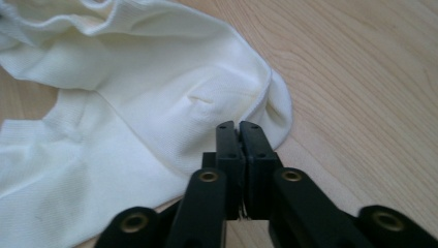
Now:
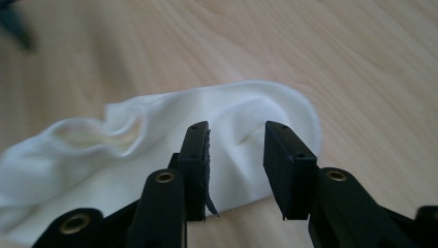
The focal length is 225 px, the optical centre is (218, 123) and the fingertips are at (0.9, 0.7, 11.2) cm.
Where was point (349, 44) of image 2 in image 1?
[334, 4]
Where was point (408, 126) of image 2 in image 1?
[406, 87]
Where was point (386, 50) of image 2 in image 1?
[377, 6]
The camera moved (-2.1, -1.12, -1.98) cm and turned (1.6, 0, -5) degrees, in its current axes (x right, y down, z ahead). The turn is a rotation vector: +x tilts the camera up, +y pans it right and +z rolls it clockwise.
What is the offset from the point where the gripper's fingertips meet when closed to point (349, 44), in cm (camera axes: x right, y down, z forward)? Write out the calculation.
In image 1: (334, 4)
Lens distortion: small
Corrected for the turn = (334, 4) rotated by (-1.6, 0, 5) degrees = (342, 22)
Parallax in y = 22 - 44 = -22 px
Pixels from centre = 22 - 123 = -101 px
Depth = (focal length * move down - pixels from centre * move ahead) / parallax = (225 * (-1.12) - (-101) * (-1.98)) / (-22) = (-252 - 199.98) / (-22) = -451.98 / (-22) = 20.5 cm
Right of the camera = (x - centre x) * depth / focal length = (349 - 218) * 20.5 / 225 = 11.9 cm
Down from the camera = (y - centre y) * depth / focal length = (44 - 123) * 20.5 / 225 = -7.2 cm
Offset = (right, down, depth) - fingertips = (11.9, -7.2, 20.5) - (0.9, 0.7, 11.2) = (11.0, -7.9, 9.3) cm
Between the fingers? no
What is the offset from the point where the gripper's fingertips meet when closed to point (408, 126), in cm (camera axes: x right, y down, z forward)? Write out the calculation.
In image 1: (406, 87)
Lens distortion: small
Corrected for the turn = (406, 87) rotated by (-1.6, 0, 5) degrees = (408, 110)
Parallax in y = 110 - 126 = -16 px
Pixels from centre = 110 - 123 = -13 px
Depth = (focal length * move down - pixels from centre * move ahead) / parallax = (225 * (-1.12) - (-13) * (-1.98)) / (-16) = (-252 - 25.74) / (-16) = -277.74 / (-16) = 17.4 cm
Right of the camera = (x - centre x) * depth / focal length = (408 - 218) * 17.4 / 225 = 14.7 cm
Down from the camera = (y - centre y) * depth / focal length = (126 - 123) * 17.4 / 225 = 0.2 cm
Offset = (right, down, depth) - fingertips = (14.7, 0.2, 17.4) - (0.9, 0.7, 11.2) = (13.8, -0.5, 6.2) cm
Between the fingers? no
